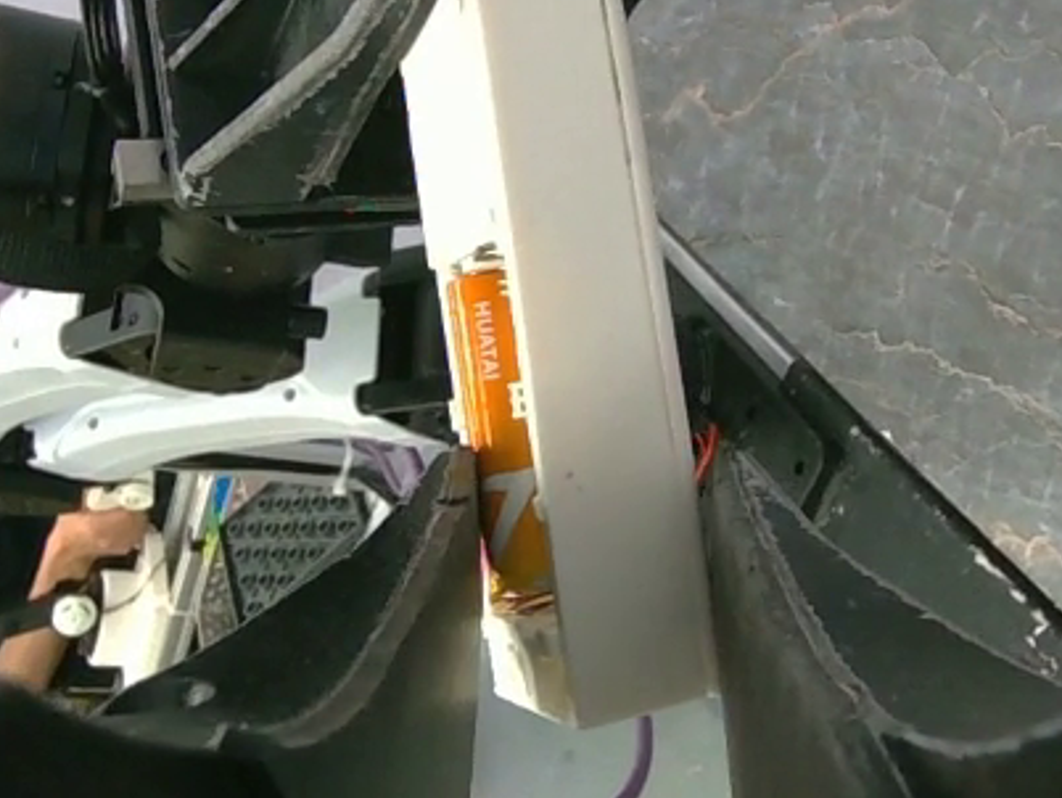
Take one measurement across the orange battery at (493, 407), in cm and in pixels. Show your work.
True size ≈ 4.5 cm
Edges: (469, 257), (526, 610)
Apparent size = √((526 - 469)² + (610 - 257)²) = 358 px
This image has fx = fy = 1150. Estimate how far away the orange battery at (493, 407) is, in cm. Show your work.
Depth = focal length · true size / apparent size = 1150 · 4.5 / 358 = 14.5 cm
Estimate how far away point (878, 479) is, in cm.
41.6
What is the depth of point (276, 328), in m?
0.335
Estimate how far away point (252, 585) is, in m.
0.899
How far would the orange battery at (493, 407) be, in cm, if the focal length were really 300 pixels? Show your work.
Depth = focal length · true size / apparent size = 300 · 4.5 / 358 = 3.8 cm
